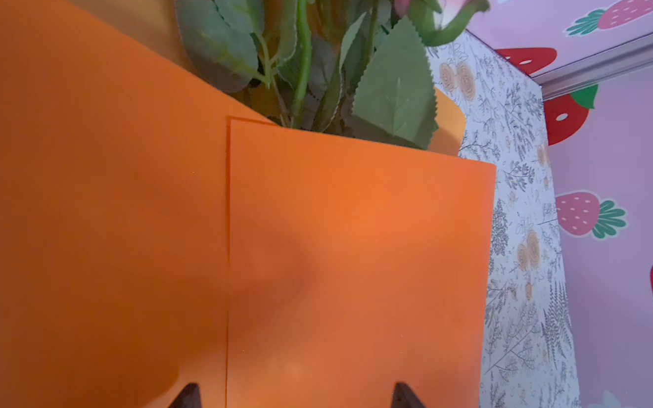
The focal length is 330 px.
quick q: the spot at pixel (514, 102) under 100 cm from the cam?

yes

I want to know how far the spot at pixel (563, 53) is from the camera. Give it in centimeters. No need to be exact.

roughly 52 cm

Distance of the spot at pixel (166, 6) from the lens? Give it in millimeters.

roughly 152 mm

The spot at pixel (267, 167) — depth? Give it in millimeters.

roughly 126 mm

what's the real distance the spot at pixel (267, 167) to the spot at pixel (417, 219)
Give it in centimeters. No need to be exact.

roughly 9 cm

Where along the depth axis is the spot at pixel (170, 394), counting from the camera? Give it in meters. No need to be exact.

roughly 0.10 m

